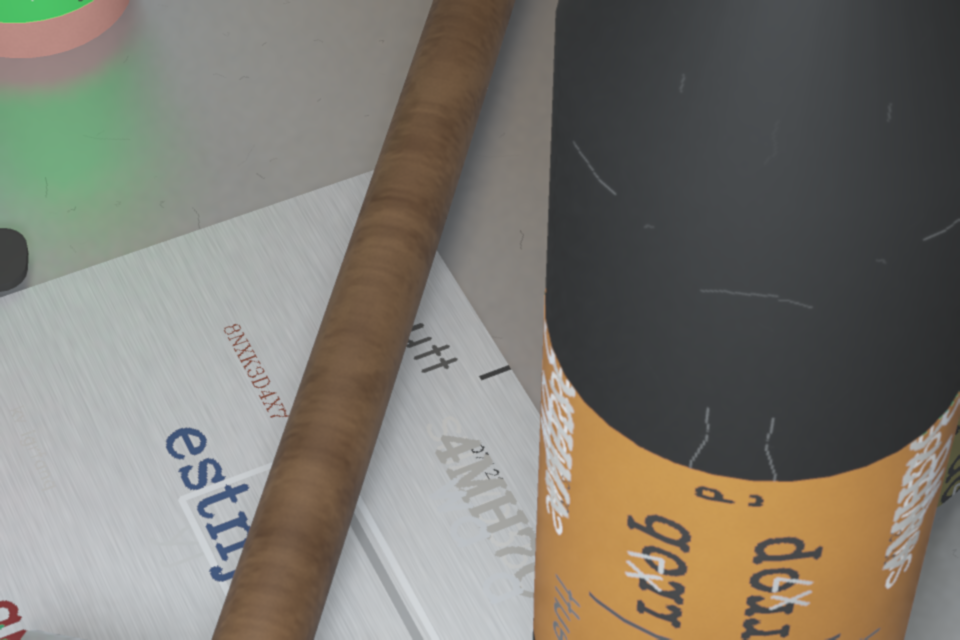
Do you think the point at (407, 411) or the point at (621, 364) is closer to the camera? It's the point at (621, 364).
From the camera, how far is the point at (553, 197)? The point at (553, 197) sits about 18.5 inches away.
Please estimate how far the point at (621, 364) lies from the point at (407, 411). They're about 8.7 inches apart.
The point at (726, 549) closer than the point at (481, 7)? Yes
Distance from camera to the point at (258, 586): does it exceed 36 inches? No
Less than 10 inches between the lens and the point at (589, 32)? No
